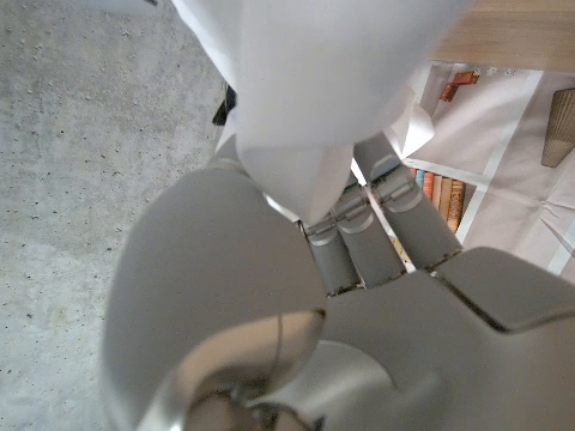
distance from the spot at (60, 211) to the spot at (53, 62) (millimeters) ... 268
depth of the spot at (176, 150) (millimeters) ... 744
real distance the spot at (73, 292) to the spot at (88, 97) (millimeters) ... 422
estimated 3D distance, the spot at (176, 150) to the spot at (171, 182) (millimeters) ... 82
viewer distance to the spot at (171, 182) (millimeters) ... 762
